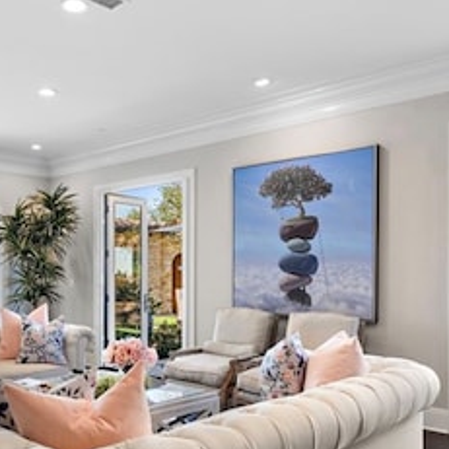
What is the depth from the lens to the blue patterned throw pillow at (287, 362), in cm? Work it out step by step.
Edges: (287, 335), (287, 396)
Actual size across the line of sight ≈ 33.8 cm
Size in pixels = 396 − 335 = 61 px
Focal length ≈ 580 px
Distance from the camera = focal length × actual size / size in pixels = 580 × 33.8 / 61 = 321.4 cm
